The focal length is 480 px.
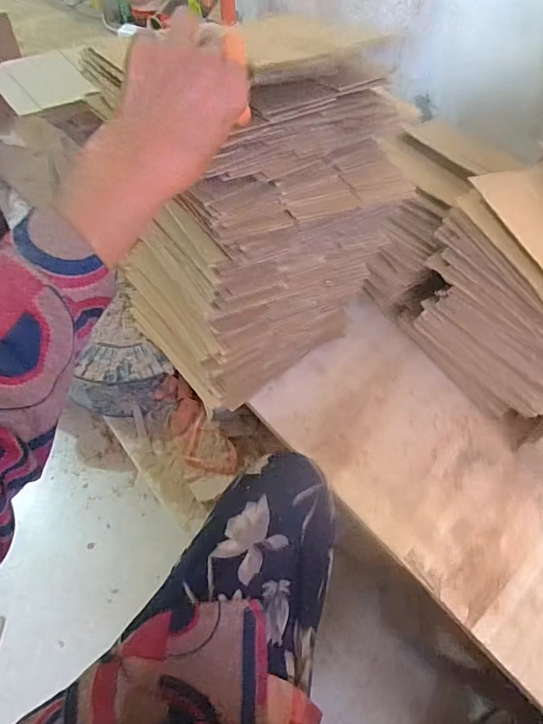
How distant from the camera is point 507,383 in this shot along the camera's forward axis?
61.4 cm

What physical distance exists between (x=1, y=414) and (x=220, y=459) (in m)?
0.449

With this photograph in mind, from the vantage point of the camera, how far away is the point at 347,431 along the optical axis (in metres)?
0.637

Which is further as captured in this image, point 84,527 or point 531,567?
point 84,527

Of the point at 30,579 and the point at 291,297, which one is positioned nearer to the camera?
the point at 291,297

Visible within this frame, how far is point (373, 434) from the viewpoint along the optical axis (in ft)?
2.098

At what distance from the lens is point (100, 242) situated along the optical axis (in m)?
0.289

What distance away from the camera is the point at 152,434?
2.383ft

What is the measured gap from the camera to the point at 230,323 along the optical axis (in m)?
0.523

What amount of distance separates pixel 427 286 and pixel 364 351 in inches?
5.13

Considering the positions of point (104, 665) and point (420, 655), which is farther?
point (420, 655)

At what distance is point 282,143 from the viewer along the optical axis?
41.4 cm

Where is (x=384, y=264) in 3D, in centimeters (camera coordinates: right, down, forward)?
(16.4, -14.2, 69.0)

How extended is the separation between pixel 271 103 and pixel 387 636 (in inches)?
31.76

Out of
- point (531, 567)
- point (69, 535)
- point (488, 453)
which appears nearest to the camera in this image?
point (531, 567)

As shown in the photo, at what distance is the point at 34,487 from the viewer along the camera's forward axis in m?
0.878

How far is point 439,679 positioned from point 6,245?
0.835 meters

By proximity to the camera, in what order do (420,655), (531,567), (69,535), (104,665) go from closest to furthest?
1. (104,665)
2. (531,567)
3. (420,655)
4. (69,535)

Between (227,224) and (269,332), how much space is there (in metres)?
0.199

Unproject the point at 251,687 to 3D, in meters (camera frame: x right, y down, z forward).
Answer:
(-0.018, 0.281, 0.411)

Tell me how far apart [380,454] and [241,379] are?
0.208 meters

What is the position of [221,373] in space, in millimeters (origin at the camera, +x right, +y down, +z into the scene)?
(-61, 14, 578)

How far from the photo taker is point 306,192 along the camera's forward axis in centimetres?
45.0
